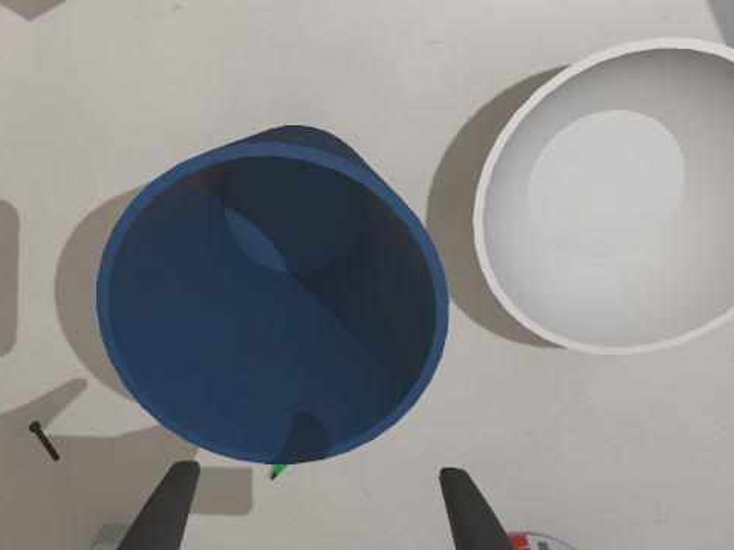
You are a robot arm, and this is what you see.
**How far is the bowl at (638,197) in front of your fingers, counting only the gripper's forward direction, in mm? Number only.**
146

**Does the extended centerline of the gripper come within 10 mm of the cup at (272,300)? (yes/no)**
no

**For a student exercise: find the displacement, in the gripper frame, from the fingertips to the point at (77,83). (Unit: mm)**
91 left, 55 up and 153 forward

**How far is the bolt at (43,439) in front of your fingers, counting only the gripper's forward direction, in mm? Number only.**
154

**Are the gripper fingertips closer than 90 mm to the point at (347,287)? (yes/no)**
no

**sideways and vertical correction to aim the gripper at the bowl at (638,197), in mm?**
115 right and 15 up

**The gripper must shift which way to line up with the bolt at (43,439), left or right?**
left

